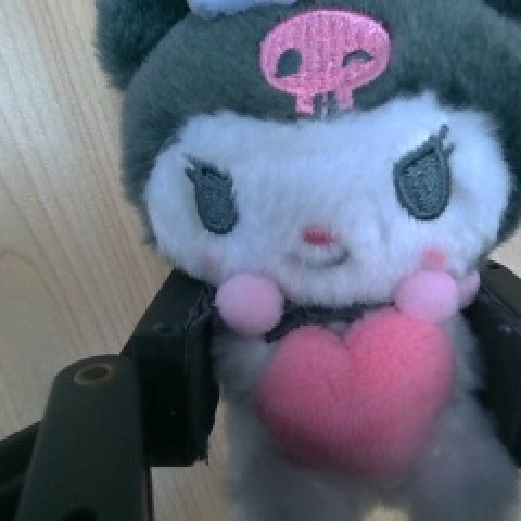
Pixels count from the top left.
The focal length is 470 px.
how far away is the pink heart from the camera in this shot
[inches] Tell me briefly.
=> Somewhere near 2.7 inches.
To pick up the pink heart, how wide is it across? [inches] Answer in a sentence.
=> I'd estimate 1.0 inches.
